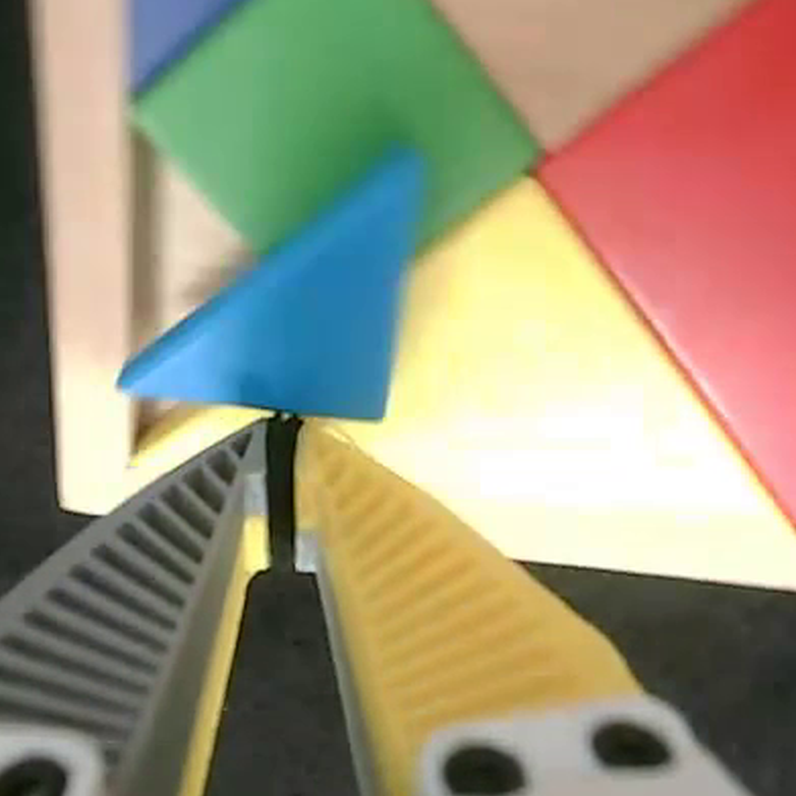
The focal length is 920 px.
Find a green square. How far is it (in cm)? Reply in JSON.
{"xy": [332, 84], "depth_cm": 11.1}
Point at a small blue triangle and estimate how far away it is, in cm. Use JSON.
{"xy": [300, 310], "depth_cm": 11.4}
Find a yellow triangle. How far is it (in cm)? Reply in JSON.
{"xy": [514, 361], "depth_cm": 12.7}
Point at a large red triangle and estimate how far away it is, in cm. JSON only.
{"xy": [778, 178], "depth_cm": 11.4}
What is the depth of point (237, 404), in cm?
12.0
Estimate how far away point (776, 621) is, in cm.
15.0
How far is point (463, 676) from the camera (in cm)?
8.2
